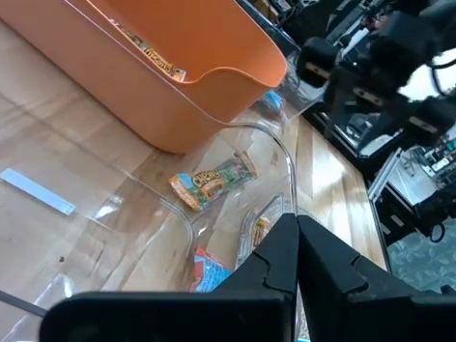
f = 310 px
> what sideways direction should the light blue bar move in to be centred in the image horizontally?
right
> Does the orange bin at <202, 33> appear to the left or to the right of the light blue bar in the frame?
right
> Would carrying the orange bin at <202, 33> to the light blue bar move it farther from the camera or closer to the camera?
closer
